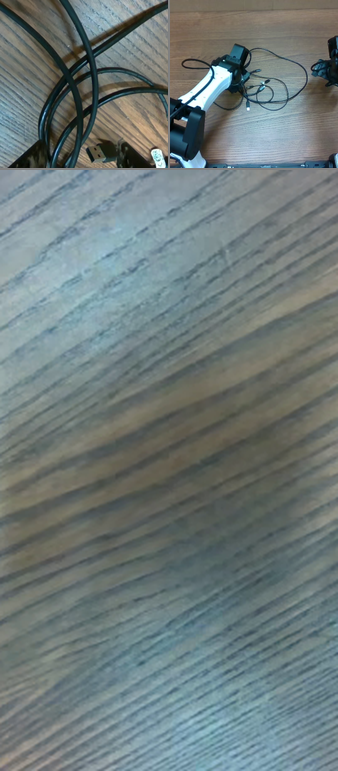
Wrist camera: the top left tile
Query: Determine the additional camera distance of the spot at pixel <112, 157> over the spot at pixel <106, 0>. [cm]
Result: 2.7 centimetres.
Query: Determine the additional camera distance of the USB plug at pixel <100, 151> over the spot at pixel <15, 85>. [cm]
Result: 2.1 centimetres.
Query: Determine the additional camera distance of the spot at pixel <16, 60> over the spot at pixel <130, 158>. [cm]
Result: 4.9 centimetres.
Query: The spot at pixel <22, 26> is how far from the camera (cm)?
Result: 11.3 centimetres.
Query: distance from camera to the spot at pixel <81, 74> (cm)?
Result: 13.3 centimetres.
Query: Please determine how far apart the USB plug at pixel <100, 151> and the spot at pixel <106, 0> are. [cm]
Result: 11.6 centimetres.
